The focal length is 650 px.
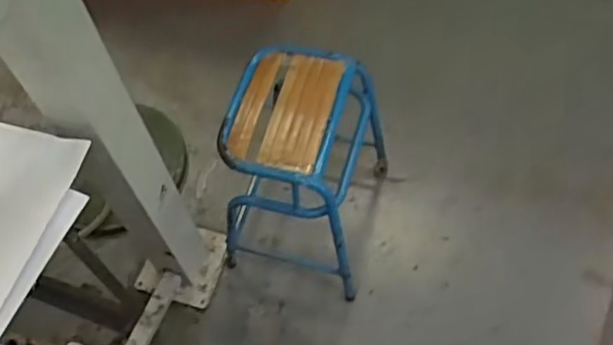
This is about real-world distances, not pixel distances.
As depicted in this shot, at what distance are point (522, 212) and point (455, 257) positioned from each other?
0.237 meters

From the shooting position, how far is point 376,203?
161.9cm

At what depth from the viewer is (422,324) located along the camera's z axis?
145.3 cm

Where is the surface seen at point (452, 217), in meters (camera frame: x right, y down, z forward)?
(0.364, 0.114, 1.621)

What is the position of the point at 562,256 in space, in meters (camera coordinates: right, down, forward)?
(0.628, 0.205, 1.592)

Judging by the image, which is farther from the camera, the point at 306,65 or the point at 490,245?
the point at 490,245

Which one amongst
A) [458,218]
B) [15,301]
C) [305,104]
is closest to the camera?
[15,301]

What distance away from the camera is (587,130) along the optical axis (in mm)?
1698

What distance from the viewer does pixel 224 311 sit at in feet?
5.085

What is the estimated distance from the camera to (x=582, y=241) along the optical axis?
1607 millimetres

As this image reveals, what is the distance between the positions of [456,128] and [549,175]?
10.62 inches

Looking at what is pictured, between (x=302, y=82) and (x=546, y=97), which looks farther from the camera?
(x=546, y=97)

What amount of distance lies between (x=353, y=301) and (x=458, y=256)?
0.936 feet

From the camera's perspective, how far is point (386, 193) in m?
1.625

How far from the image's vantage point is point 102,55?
3.186 ft

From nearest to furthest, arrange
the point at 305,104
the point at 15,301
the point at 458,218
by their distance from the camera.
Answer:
1. the point at 15,301
2. the point at 305,104
3. the point at 458,218

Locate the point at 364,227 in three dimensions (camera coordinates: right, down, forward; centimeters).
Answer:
(14.4, 13.6, 160.9)

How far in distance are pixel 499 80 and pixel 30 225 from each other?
4.043 feet

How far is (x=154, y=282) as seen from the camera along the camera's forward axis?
5.099 ft

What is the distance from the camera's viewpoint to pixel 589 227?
5.329 ft

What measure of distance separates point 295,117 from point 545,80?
0.869 metres

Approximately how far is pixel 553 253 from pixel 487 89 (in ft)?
1.486

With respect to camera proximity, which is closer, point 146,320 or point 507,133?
point 146,320
